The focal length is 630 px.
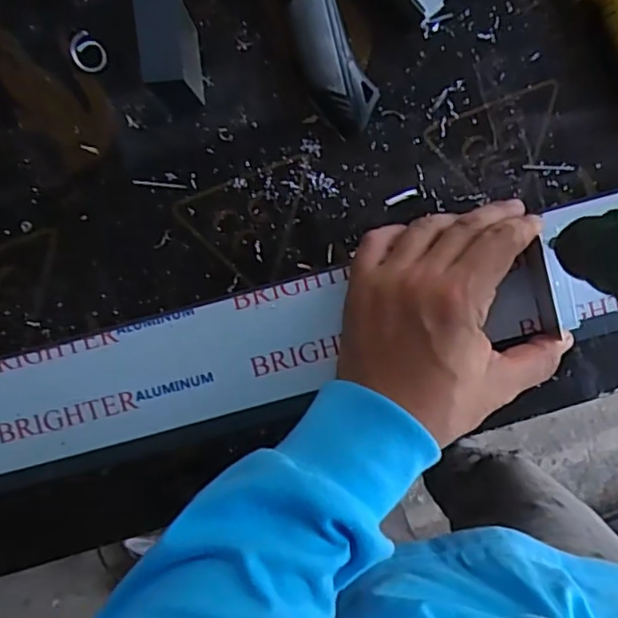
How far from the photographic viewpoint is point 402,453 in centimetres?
29.8

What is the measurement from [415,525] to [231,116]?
1039 mm

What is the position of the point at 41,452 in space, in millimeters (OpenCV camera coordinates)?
(-152, 82, 357)

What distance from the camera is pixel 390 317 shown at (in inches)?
12.24

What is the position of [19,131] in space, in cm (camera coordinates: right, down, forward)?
(-17.9, -11.0, 38.7)

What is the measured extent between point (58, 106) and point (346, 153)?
0.180 m

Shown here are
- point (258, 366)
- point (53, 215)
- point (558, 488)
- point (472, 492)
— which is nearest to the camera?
point (258, 366)

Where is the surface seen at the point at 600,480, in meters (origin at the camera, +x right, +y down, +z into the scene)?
(0.585, 0.344, 1.260)

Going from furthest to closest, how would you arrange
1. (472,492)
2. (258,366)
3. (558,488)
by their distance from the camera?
1. (472,492)
2. (558,488)
3. (258,366)

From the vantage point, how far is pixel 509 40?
1.311ft

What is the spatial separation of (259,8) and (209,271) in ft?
0.546

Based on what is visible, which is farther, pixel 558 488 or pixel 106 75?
pixel 558 488

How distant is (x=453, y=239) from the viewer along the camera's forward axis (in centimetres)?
32.0

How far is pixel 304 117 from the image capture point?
1.300 feet

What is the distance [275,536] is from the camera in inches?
10.71

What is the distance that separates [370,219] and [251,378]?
5.21 inches

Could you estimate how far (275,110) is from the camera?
395 mm

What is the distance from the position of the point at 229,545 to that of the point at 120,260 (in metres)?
0.205

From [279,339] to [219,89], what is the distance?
164 mm

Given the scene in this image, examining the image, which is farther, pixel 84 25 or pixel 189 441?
pixel 189 441

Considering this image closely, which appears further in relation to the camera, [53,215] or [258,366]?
[53,215]

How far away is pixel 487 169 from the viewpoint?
1.337ft

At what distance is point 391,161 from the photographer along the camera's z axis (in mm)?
404
